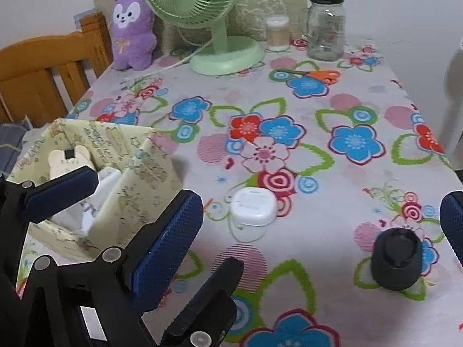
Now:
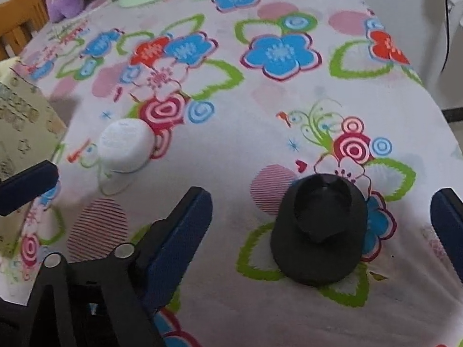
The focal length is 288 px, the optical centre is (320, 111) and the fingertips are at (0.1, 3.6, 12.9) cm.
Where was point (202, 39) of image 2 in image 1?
[290, 123]
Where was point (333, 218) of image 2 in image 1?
[406, 252]
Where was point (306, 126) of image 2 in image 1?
[383, 198]
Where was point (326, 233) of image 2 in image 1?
[402, 261]
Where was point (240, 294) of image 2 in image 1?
[356, 297]
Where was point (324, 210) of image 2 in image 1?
[400, 248]
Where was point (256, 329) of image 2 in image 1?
[367, 316]
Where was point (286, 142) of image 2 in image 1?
[371, 208]
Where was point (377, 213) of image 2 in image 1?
[428, 249]
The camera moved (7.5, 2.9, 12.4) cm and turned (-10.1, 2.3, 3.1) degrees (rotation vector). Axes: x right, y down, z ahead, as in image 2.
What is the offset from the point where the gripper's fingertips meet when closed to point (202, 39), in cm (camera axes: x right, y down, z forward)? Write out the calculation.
Match in image 1: (290, 123)
Lens distortion: too large to triangulate
Depth by eye ≈ 30.9 cm
Right of the camera ≈ -13.8 cm
Down from the camera ≈ -8.4 cm
Offset = (right, down, depth) - fingertips = (-13.8, -8.4, 30.9) - (0.1, 3.6, 12.9) = (-13.9, -12.0, 18.0) cm
Would the fingertips close on that exact spot? no
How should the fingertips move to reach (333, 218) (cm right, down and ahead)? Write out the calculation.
Match in image 1: (406, 252)
Lens distortion: too large to triangulate
Depth by eye ≈ 15.8 cm
Right of the camera ≈ 0.8 cm
Down from the camera ≈ 6.1 cm
Offset = (right, down, depth) - fingertips = (0.8, 6.1, 15.8) - (0.1, 3.6, 12.9) = (0.7, 2.5, 2.9) cm
Would the fingertips close on that exact spot? no
